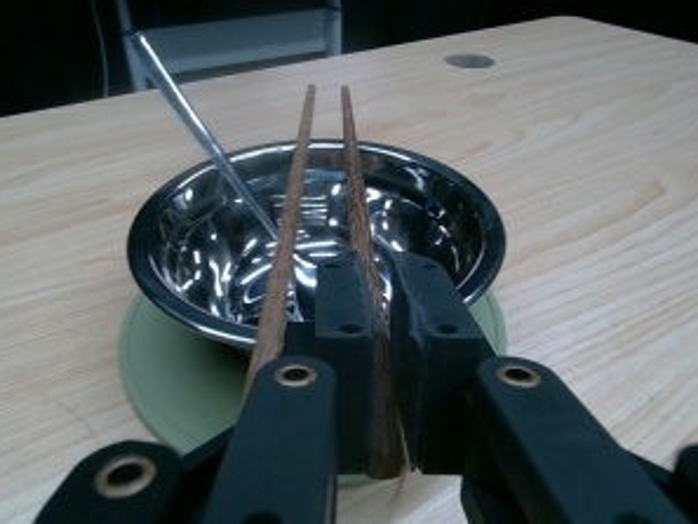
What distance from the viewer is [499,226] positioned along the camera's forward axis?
188 millimetres

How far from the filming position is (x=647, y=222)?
11.36 inches

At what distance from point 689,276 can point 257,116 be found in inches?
12.02

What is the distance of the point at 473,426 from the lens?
76mm

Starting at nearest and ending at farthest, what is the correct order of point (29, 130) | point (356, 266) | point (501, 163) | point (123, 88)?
point (356, 266) < point (501, 163) < point (29, 130) < point (123, 88)

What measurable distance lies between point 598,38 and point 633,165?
0.325 meters

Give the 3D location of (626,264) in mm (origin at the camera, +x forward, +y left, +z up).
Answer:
(258, -136, -1)

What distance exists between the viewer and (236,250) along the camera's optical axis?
22.0cm

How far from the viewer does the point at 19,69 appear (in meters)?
1.456

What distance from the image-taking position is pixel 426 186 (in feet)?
0.737

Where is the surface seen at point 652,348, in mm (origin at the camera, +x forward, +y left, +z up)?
(213, -123, -36)

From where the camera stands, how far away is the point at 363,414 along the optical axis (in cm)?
8.0

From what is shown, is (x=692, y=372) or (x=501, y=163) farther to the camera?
(x=501, y=163)

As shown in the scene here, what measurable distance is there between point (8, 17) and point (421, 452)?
176.4cm

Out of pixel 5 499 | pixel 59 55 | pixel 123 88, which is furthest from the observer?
pixel 123 88

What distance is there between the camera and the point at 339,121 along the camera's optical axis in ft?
1.296

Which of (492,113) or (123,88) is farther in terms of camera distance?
(123,88)

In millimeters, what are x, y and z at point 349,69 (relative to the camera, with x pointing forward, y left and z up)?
(494, 1, 186)

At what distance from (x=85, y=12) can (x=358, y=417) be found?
1770 mm

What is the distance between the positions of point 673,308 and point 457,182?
114 mm

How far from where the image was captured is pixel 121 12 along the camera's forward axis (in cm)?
147.7

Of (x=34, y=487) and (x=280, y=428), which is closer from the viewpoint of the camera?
(x=280, y=428)

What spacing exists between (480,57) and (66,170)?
406mm
